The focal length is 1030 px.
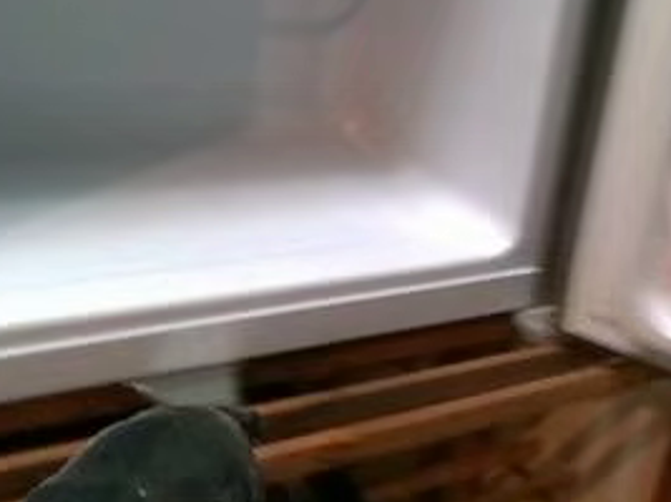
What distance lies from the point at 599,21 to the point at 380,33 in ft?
0.571

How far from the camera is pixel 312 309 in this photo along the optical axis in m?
0.455

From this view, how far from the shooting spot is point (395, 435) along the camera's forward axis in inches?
16.40

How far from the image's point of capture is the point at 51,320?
0.410 m

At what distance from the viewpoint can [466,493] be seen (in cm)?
68.4

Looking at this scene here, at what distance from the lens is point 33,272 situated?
440mm

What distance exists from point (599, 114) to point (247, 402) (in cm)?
20.8

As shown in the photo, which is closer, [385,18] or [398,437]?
[398,437]

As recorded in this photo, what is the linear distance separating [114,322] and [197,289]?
0.037m

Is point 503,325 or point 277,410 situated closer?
point 277,410

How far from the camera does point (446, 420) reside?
0.426 m

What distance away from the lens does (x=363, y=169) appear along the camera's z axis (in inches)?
23.25

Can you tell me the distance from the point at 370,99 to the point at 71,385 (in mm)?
276

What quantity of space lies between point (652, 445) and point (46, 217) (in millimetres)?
362

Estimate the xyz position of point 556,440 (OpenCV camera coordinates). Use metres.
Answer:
(0.149, 0.128, 0.665)

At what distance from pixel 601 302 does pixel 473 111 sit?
0.423 feet

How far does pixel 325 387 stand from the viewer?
0.470 m

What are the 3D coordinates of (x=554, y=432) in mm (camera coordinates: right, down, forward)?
(147, 122, 666)

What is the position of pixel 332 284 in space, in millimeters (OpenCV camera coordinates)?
(0, 16, 460)

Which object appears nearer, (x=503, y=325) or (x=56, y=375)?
(x=56, y=375)

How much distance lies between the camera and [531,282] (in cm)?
50.7
